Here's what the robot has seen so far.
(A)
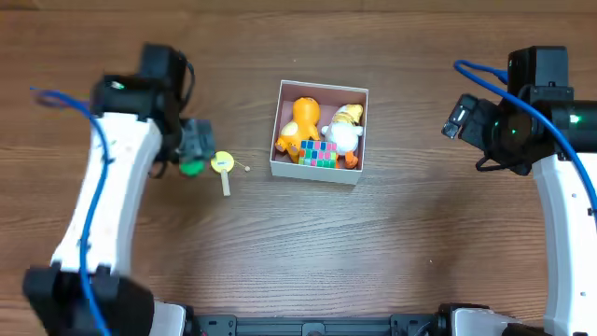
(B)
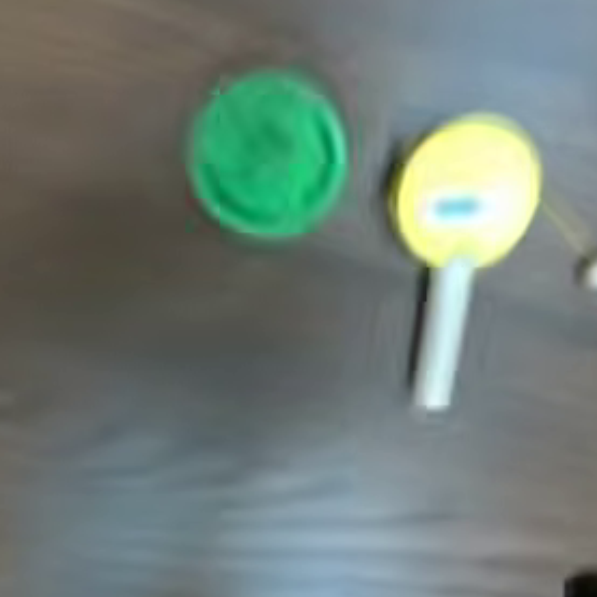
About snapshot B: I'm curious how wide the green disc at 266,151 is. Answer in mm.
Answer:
About 55 mm
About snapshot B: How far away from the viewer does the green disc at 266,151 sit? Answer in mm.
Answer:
About 241 mm
